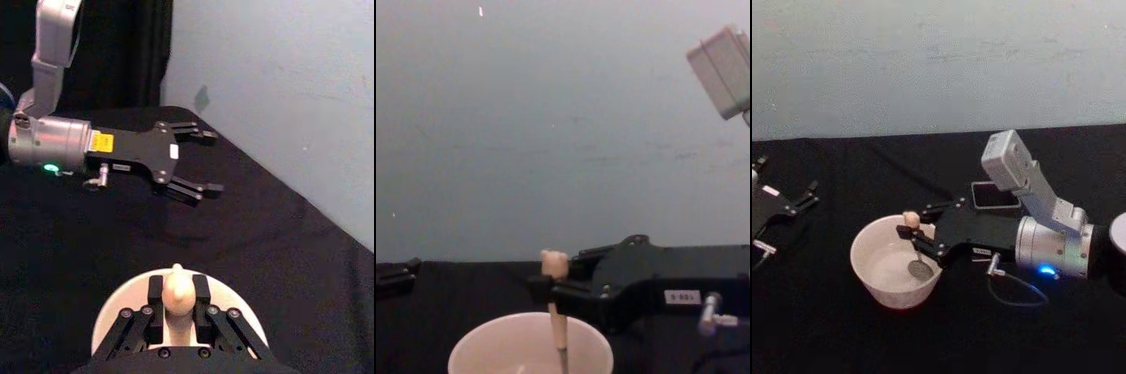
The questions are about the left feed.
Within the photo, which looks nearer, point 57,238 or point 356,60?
point 57,238

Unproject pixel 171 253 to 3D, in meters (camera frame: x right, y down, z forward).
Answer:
(-0.020, 0.085, 0.389)

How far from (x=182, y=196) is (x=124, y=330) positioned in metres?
0.203

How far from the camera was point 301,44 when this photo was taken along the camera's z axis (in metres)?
0.500

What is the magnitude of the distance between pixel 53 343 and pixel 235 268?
0.718 ft

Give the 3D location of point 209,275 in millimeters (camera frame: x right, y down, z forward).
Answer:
(26, 106, 369)

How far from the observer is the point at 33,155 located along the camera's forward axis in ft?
0.950

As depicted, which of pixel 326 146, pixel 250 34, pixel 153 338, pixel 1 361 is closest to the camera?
pixel 153 338

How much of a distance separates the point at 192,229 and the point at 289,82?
1.005ft

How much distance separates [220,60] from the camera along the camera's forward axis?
68.0 centimetres

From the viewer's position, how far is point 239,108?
0.653m

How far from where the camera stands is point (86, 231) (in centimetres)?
39.7

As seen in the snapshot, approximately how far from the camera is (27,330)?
0.276 metres

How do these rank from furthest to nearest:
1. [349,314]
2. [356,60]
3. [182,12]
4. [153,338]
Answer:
1. [182,12]
2. [356,60]
3. [349,314]
4. [153,338]

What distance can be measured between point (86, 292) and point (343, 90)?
436 mm

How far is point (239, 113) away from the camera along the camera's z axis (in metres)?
0.656

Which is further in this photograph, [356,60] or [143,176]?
[356,60]

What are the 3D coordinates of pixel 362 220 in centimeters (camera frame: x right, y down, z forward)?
(25.4, 4.9, 46.2)

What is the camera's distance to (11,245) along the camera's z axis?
13.96 inches

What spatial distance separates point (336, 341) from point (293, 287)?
6.9 centimetres

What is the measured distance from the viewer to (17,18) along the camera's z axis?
683mm

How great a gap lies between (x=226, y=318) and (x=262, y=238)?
0.319 m

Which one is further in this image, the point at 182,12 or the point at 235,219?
the point at 182,12
